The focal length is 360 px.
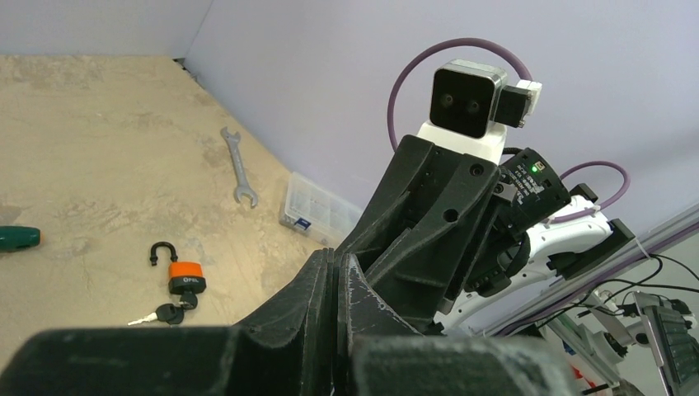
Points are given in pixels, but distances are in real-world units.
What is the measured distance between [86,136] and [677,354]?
3.379ft

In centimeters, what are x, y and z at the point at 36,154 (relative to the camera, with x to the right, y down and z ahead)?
(-43.8, -6.4, 48.2)

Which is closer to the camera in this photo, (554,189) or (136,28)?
(554,189)

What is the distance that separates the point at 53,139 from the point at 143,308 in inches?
11.55

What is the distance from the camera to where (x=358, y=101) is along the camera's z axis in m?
0.789

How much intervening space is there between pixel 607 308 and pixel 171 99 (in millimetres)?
1043

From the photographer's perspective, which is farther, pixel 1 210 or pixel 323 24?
pixel 323 24

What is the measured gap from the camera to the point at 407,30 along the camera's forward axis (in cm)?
70.5

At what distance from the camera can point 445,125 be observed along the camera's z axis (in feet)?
0.799

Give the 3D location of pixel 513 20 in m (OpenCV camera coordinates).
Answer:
(0.288, -0.329, 0.640)

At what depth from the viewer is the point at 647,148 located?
642 millimetres

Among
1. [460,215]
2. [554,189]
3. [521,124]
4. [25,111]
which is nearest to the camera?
[460,215]

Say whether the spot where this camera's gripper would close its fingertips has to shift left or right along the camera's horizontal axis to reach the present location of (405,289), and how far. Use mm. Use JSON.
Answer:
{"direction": "right", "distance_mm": 35}

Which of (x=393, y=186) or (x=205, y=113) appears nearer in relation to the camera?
(x=393, y=186)

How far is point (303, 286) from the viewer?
0.329ft

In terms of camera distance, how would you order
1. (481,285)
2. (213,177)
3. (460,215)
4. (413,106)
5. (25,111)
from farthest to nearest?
1. (413,106)
2. (213,177)
3. (25,111)
4. (481,285)
5. (460,215)

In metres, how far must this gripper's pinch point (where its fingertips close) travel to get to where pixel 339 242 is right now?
0.605

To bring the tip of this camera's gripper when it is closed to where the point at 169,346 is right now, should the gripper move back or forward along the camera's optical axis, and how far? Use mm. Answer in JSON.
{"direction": "back", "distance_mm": 116}

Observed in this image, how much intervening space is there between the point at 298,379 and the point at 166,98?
32.30 inches

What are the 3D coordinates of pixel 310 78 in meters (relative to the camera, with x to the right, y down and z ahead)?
(-0.102, -0.279, 0.810)

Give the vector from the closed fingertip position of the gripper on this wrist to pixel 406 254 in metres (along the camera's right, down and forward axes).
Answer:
(0.033, 0.002, 0.027)

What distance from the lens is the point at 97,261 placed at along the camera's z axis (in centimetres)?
44.3

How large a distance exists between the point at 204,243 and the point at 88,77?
38.5 centimetres

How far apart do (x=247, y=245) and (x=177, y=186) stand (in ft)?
0.510

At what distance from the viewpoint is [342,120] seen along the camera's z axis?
817mm

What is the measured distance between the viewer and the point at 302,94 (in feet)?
2.717

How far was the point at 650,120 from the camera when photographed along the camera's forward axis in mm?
627
